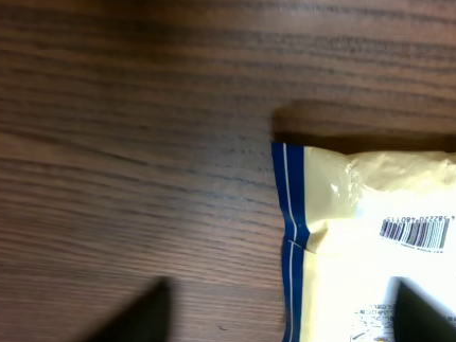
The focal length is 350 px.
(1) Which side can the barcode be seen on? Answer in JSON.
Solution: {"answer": "right"}
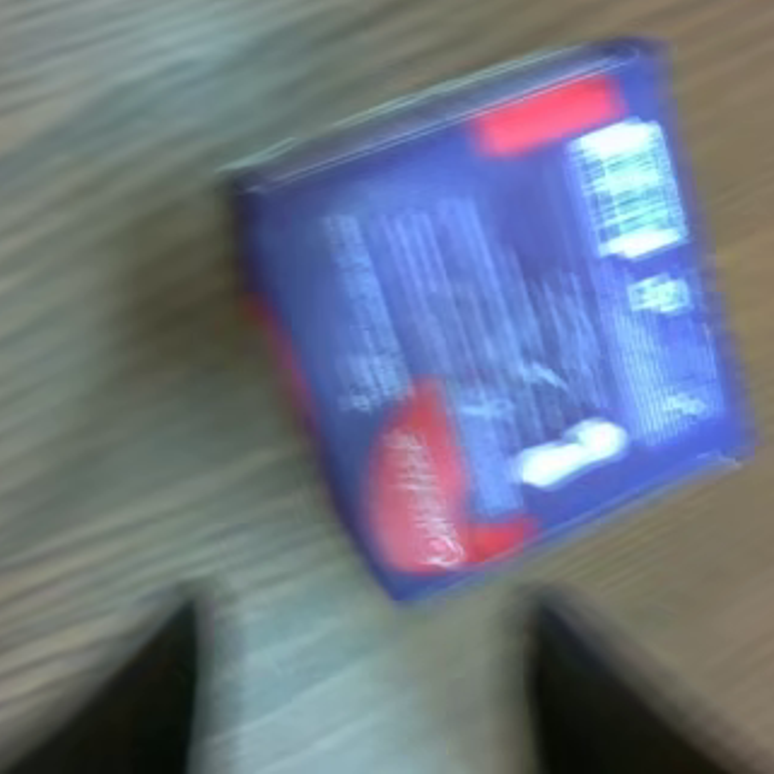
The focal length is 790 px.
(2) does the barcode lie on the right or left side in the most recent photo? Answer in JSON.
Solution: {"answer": "right"}
